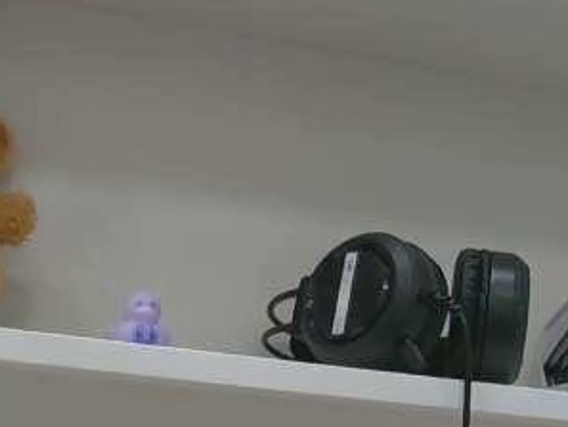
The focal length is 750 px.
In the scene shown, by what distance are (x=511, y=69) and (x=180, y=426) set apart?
1.543ft

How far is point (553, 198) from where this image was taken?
0.802 m

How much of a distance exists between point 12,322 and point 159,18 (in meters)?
0.313

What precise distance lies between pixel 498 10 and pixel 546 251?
9.63 inches

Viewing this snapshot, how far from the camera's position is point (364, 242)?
528 mm

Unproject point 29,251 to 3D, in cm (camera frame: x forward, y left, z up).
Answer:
(63.7, 22.3, -3.2)

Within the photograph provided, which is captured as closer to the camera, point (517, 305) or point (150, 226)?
point (517, 305)

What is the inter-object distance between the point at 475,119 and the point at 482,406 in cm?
39.6

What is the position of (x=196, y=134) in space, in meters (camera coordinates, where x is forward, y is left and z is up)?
(0.707, 0.083, 0.072)

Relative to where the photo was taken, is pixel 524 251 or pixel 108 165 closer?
pixel 108 165

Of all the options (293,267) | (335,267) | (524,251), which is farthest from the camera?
(524,251)

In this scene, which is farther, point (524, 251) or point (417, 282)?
point (524, 251)

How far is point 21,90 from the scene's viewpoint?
2.194 feet

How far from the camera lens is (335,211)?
0.730 m

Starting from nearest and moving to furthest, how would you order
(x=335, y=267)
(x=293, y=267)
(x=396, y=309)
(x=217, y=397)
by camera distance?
1. (x=396, y=309)
2. (x=335, y=267)
3. (x=217, y=397)
4. (x=293, y=267)

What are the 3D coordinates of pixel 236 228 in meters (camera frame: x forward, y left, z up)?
(0.698, 0.045, -0.015)

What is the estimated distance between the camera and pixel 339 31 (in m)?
0.729

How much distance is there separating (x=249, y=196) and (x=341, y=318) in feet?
0.760

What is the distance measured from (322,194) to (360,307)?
0.241 metres

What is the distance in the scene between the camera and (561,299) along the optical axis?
0.778 meters

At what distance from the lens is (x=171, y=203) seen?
685 millimetres

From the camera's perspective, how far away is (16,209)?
21.72 inches

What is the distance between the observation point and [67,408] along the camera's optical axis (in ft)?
2.014
